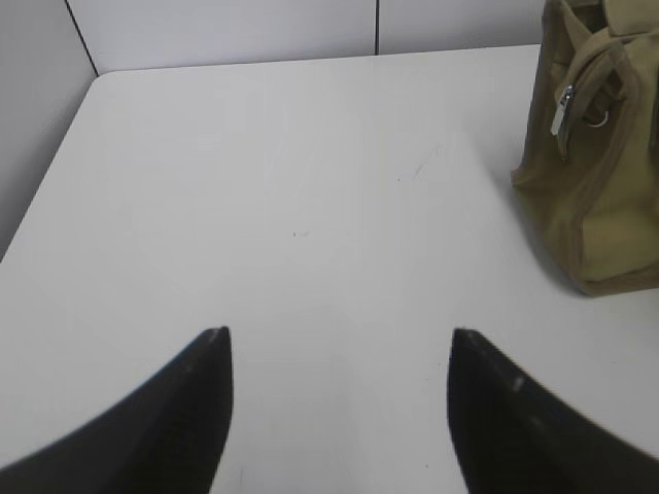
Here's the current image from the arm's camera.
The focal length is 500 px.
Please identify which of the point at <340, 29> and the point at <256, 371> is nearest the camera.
point at <256, 371>
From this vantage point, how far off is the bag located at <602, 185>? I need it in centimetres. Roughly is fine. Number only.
36
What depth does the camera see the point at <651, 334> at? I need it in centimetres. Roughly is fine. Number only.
39
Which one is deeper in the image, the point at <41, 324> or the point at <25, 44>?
point at <25, 44>
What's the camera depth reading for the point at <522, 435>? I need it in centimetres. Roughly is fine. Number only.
8
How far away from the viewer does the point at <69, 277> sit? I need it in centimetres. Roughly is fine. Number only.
47
